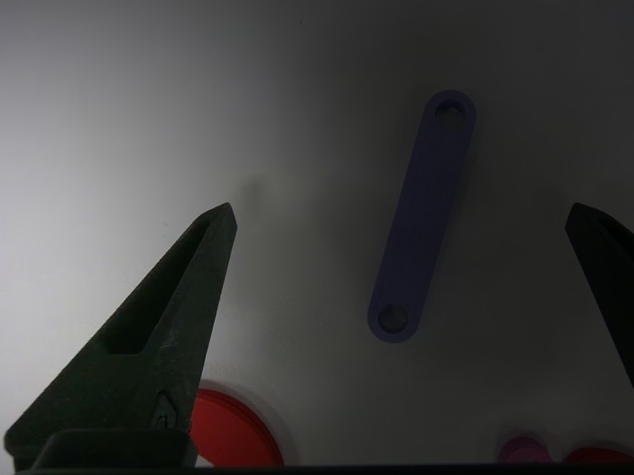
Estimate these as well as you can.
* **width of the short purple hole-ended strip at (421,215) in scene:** 18mm
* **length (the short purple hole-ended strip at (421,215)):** 88mm
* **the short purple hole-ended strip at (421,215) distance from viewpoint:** 144mm
